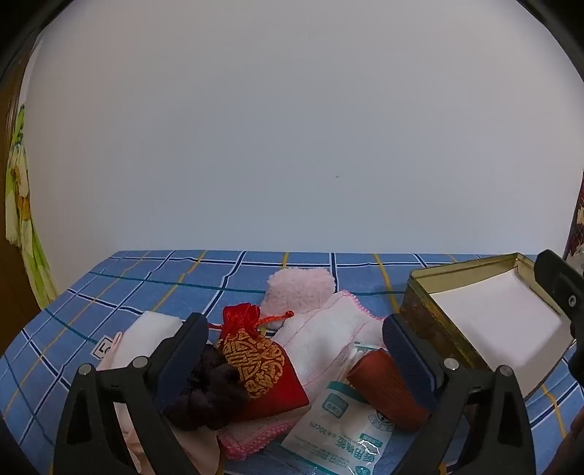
<question>Going by depth from the camera, is the surface at (199, 392) the nearer one relative to the surface at (189, 196)? Write 1 for yes and 0 for no.</question>
<answer>1</answer>
<question>The surface at (247, 339) is how far from the camera? Answer in a sentence.</question>
<answer>It's roughly 159 millimeters from the lens.</answer>
<question>How far back is the surface at (271, 253) relative to the surface at (369, 428), as seen by the camera? Answer in a sentence.</question>
<answer>That's about 284 millimeters.</answer>
<question>Tell me the distance between the camera and the surface at (231, 79). Answer in a sentence.</question>
<answer>I'd say 278 millimeters.</answer>
<question>In this picture, how far from the camera is the surface at (334, 126)? Tell me briefly.</question>
<answer>Estimated at 299 millimeters.</answer>
<question>dist the surface at (369, 428) to the surface at (231, 79)? Answer in a sentence.</question>
<answer>The distance is about 451 millimeters.</answer>
